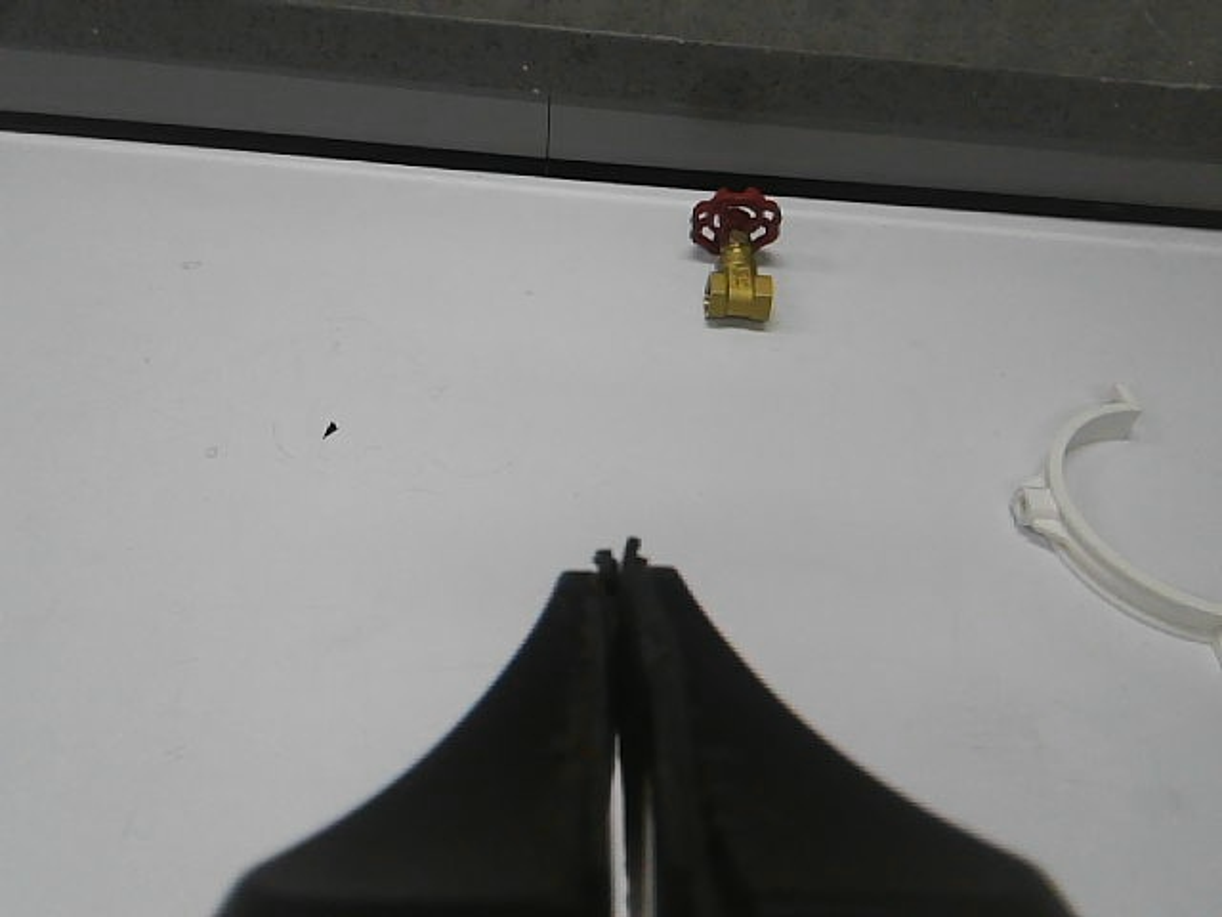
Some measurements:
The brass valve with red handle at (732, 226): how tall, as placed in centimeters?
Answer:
It's 4.2 centimeters tall.
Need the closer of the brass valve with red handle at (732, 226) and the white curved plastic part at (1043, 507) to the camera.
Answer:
The white curved plastic part.
